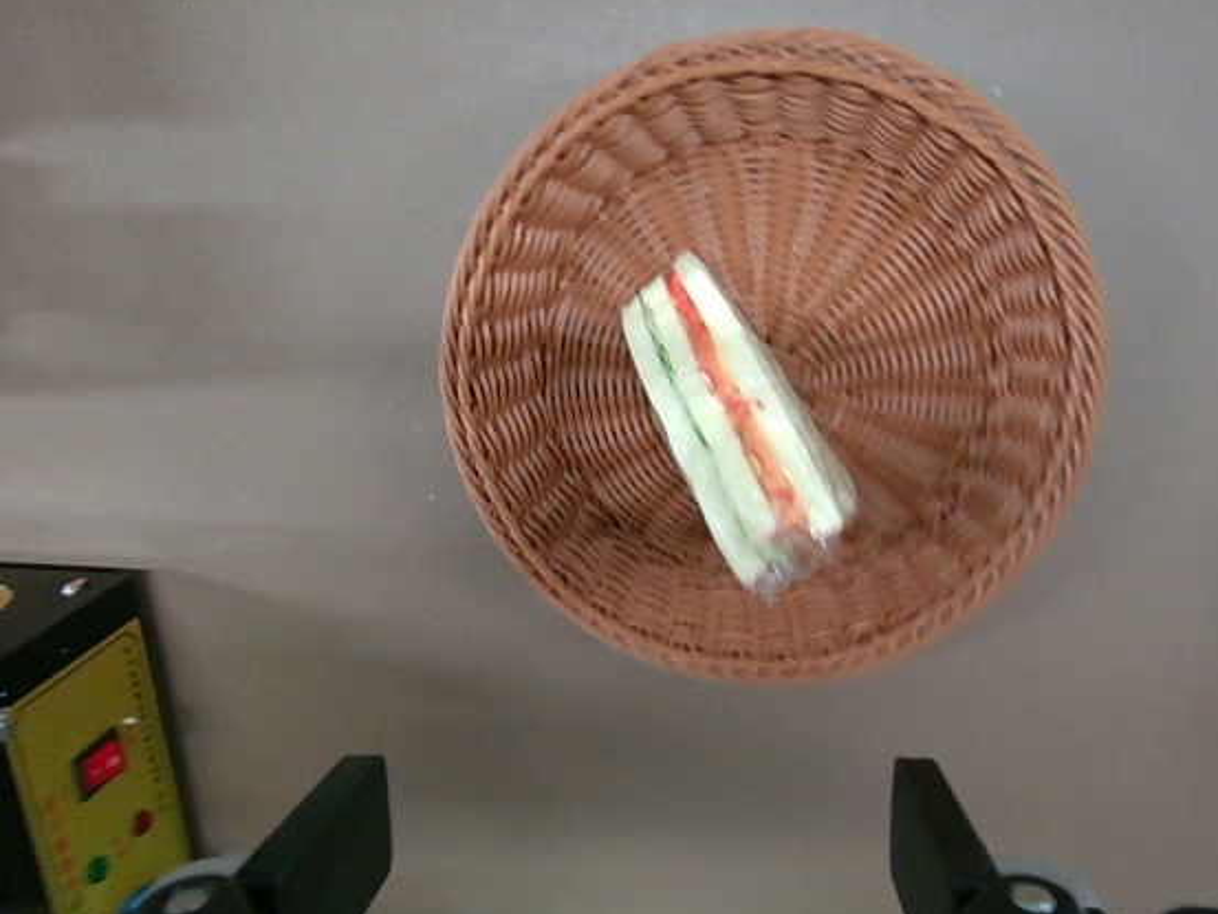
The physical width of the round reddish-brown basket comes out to 29.1 centimeters.
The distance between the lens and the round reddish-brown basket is 39.1 centimeters.
